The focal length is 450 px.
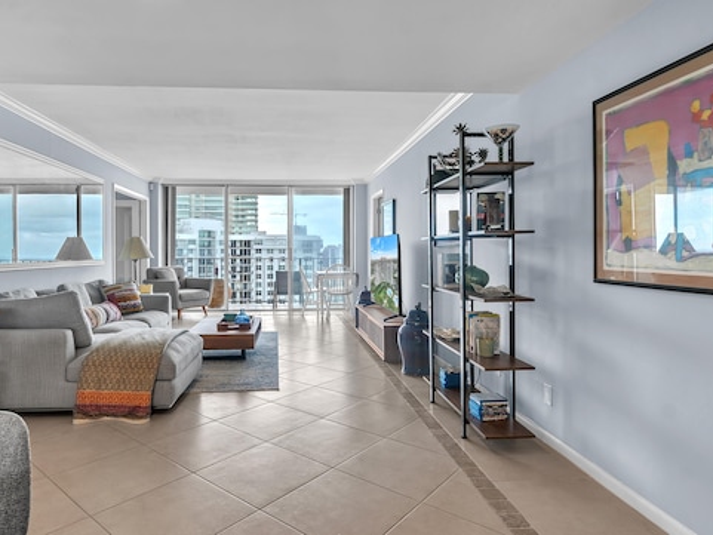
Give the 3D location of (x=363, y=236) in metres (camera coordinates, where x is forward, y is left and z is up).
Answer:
(8.92, -0.12, 0.61)

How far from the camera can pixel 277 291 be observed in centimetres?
871

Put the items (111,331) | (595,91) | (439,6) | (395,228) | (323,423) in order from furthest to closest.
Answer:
(395,228) → (111,331) → (323,423) → (595,91) → (439,6)

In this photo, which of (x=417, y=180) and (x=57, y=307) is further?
(x=417, y=180)

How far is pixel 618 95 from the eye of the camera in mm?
2291

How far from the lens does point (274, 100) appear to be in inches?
160

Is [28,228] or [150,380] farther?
[28,228]

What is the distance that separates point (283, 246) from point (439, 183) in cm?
577

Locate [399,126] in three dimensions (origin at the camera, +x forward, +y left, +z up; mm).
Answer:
(5055, -461, 1557)

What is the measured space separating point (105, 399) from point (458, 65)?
10.5 feet

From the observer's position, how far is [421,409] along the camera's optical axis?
11.4ft

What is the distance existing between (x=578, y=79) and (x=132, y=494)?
3215 mm

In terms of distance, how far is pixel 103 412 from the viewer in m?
3.08

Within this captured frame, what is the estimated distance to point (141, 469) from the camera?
7.88ft

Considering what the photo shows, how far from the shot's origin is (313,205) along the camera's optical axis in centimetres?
894

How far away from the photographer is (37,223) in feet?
14.7

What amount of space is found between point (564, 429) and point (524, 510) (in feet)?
2.48

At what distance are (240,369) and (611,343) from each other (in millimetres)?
3261

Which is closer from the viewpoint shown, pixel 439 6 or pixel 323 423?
pixel 439 6

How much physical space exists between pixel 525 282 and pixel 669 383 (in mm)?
1182

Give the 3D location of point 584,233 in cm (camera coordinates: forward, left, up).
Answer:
(257, -123, 19)

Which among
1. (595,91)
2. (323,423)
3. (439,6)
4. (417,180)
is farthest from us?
(417,180)

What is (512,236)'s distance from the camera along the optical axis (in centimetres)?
299
